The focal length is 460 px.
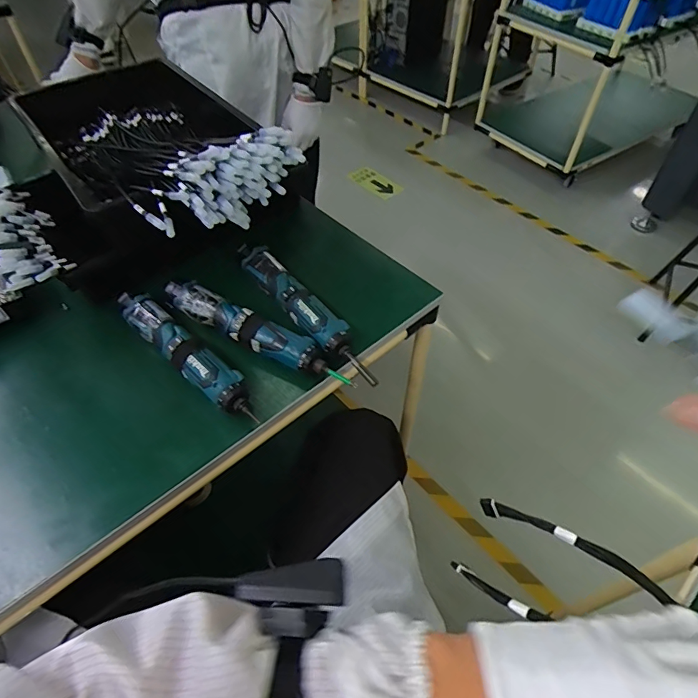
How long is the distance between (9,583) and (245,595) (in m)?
0.308

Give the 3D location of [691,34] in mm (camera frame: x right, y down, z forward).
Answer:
(1297, -1191, 1729)

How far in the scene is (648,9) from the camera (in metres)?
1.597

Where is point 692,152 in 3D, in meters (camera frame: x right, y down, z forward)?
(1.311, -0.753, 1.745)

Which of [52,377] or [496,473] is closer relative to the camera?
[52,377]

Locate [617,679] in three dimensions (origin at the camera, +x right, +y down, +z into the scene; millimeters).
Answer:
(139, 172, 237)

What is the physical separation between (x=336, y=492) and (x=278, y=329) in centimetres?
29.9

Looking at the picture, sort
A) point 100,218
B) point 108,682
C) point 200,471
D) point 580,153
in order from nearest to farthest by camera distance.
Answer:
point 108,682 → point 200,471 → point 100,218 → point 580,153

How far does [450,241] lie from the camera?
6.661 feet

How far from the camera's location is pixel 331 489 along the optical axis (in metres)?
0.719

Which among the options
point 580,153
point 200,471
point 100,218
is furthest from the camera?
point 580,153

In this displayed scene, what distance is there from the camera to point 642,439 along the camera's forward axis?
6.913 feet

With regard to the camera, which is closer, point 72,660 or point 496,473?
point 72,660

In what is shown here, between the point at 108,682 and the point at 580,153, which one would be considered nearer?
the point at 108,682

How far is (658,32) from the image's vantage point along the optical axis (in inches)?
65.57

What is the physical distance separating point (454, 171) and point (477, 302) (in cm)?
61.9

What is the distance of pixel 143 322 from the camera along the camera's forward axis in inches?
23.80

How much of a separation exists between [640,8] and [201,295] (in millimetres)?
1862

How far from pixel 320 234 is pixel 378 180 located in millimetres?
1334

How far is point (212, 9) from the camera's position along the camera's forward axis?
86.1 centimetres

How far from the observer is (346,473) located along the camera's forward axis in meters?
0.723

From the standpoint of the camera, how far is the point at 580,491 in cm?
229.5

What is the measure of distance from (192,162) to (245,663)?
0.495m
